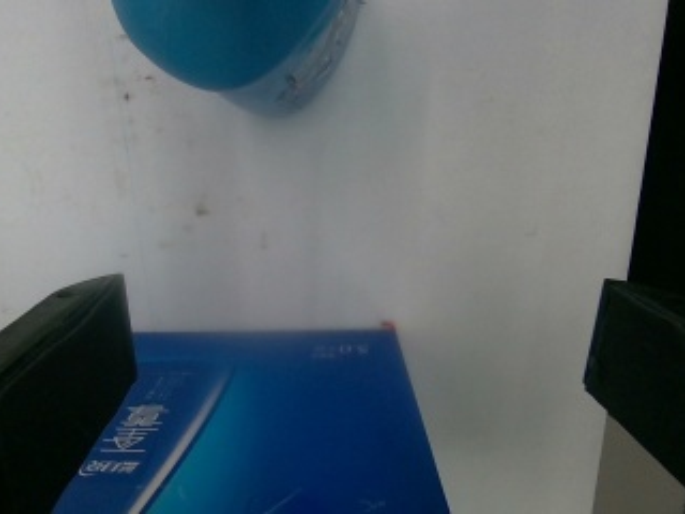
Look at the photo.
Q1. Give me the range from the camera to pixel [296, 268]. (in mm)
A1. 286 mm

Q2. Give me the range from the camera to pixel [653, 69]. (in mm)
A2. 262 mm

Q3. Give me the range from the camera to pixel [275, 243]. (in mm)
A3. 281 mm

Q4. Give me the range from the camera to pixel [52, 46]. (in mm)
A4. 246 mm

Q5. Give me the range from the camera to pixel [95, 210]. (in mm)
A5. 272 mm

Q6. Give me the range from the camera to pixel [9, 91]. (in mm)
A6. 251 mm

